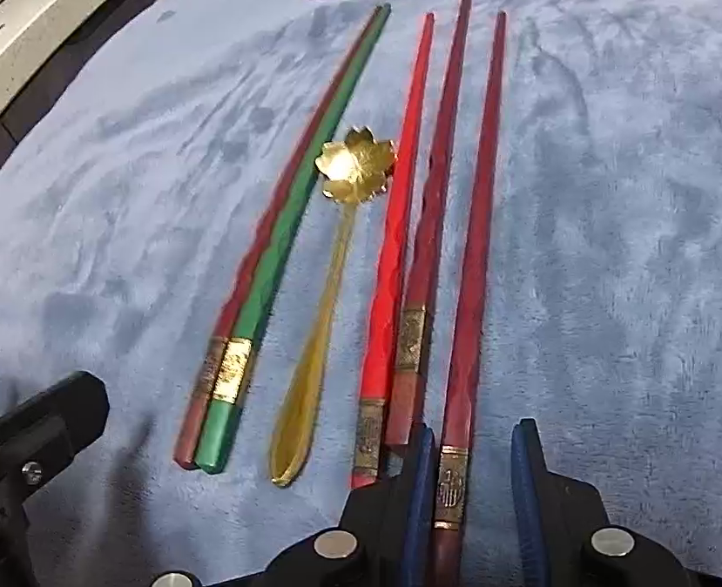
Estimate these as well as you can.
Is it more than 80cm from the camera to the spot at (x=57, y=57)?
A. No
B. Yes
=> A. No
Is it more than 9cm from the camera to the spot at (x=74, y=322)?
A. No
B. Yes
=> B. Yes
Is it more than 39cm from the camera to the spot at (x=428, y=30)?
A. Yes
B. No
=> B. No
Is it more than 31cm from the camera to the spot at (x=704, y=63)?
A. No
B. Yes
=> A. No
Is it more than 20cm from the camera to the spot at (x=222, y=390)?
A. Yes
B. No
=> B. No
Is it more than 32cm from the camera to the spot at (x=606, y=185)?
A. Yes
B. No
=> B. No
